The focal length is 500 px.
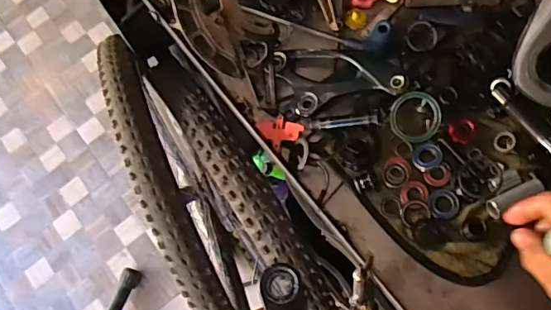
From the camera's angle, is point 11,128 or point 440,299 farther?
point 11,128

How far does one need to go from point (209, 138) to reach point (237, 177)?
0.244 ft

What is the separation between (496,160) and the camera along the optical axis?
492 mm

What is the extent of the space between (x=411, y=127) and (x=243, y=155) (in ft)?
0.980

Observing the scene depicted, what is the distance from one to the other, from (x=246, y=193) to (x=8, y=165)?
1125 millimetres

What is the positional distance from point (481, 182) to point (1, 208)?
4.793 ft

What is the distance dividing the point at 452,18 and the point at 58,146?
4.298ft

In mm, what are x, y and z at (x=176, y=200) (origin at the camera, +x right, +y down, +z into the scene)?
(-142, 66, 743)

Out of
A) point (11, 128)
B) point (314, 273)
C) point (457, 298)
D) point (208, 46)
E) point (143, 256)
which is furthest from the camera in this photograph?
point (11, 128)

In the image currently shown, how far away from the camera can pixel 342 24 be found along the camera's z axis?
0.548m

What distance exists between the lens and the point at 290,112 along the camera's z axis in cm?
54.5

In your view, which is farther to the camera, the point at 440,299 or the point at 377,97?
the point at 377,97

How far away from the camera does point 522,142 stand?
1.613 ft

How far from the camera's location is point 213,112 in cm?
77.3

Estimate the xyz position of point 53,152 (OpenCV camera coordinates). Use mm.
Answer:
(-651, -8, 1543)

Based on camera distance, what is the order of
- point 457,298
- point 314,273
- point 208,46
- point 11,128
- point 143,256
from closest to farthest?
point 457,298, point 208,46, point 314,273, point 143,256, point 11,128

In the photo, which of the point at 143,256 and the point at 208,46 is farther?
the point at 143,256

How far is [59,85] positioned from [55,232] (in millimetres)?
467

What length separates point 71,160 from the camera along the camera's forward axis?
4.998 ft

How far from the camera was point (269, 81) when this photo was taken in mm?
541

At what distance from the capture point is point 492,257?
18.32 inches

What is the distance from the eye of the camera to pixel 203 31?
501mm

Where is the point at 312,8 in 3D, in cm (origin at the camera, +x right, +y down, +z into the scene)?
(4.3, -16.8, 57.1)
